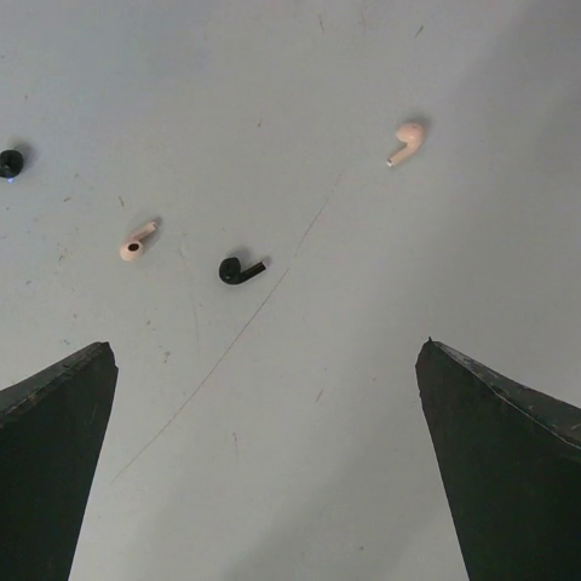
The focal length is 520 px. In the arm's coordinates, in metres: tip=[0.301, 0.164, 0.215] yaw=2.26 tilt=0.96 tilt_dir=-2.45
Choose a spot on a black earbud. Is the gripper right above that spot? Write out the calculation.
Black earbud: at (231, 275)
Where the gripper would land: (269, 340)
Error right in the image ≈ -0.025 m
Error up in the image ≈ 0.043 m
Image right, in the arm's axes = (cos(yaw), sin(yaw)) = (cos(2.26), sin(2.26)) = (-0.636, 0.772)
Image up, in the arm's axes = (-sin(yaw), cos(yaw)) = (-0.772, -0.636)
Move = error right * image right + error up * image up = -0.025 * (-0.636, 0.772) + 0.043 * (-0.772, -0.636) = (-0.017, -0.047) m
Target = tip + move = (0.301, 0.164) + (-0.017, -0.047) = (0.284, 0.117) m
Length of the move = sqrt((-0.017)^2 + (-0.047)^2) = 0.050 m
Lined up (within 0.02 m)? 0.050 >= 0.02, so no
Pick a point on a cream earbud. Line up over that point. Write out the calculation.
Cream earbud: at (410, 133)
Where the gripper would land: (269, 340)
Error right in the image ≈ 0.095 m
Error up in the image ≈ 0.138 m
Image right, in the arm's axes = (cos(yaw), sin(yaw)) = (cos(2.26), sin(2.26)) = (-0.636, 0.772)
Image up, in the arm's axes = (-sin(yaw), cos(yaw)) = (-0.772, -0.636)
Move = error right * image right + error up * image up = 0.095 * (-0.636, 0.772) + 0.138 * (-0.772, -0.636) = (-0.167, -0.014) m
Target = tip + move = (0.301, 0.164) + (-0.167, -0.014) = (0.134, 0.150) m
Length of the move = sqrt((-0.167)^2 + (-0.014)^2) = 0.168 m
Lined up to begin with (within 0.02 m)? 0.168 >= 0.02, so no
